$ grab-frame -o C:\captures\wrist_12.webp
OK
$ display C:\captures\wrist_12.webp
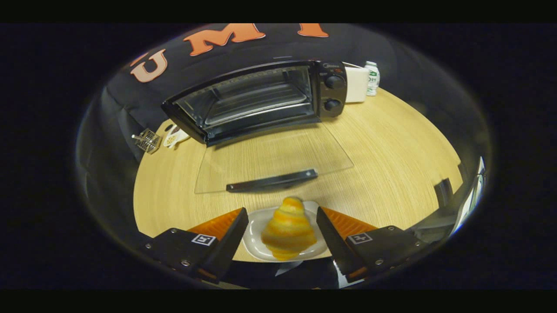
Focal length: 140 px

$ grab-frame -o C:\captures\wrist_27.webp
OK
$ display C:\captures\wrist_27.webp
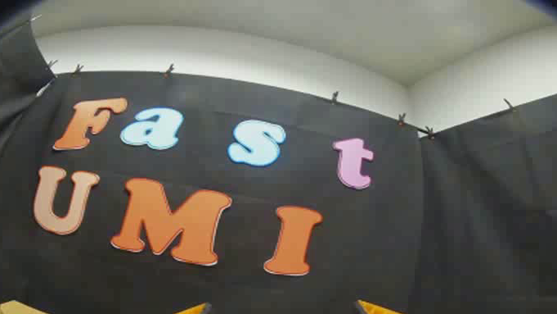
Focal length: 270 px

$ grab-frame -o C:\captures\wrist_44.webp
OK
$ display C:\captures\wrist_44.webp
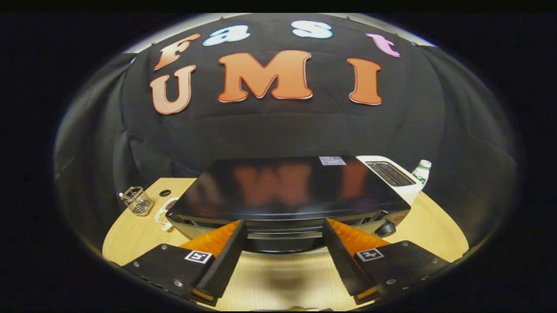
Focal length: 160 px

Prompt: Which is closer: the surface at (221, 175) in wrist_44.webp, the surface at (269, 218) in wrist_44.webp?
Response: The surface at (269, 218) in wrist_44.webp

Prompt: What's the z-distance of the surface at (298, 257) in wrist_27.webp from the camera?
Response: 77.7 centimetres

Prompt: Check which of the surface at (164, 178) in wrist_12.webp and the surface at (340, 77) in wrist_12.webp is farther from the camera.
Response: The surface at (164, 178) in wrist_12.webp

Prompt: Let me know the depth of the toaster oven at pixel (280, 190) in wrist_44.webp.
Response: 23.8 centimetres

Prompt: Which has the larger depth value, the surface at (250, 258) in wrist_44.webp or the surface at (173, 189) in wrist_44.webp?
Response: The surface at (173, 189) in wrist_44.webp

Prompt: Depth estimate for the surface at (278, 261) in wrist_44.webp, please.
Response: 27.9 centimetres

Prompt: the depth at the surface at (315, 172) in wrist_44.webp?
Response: 28.5 centimetres

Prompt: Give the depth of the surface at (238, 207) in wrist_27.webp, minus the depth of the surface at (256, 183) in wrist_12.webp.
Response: 53.6 centimetres

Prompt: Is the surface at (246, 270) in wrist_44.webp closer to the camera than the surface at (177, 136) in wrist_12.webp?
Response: Yes

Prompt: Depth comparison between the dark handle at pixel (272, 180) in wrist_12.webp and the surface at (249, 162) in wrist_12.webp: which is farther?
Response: The surface at (249, 162) in wrist_12.webp

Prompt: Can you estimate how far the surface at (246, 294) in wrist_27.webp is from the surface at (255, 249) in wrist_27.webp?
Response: 16.4 centimetres

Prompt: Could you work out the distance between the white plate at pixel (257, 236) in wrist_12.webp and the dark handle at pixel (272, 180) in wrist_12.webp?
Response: 12.3 centimetres

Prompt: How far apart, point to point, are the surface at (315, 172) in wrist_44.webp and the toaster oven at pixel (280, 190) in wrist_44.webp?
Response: 8.3 centimetres

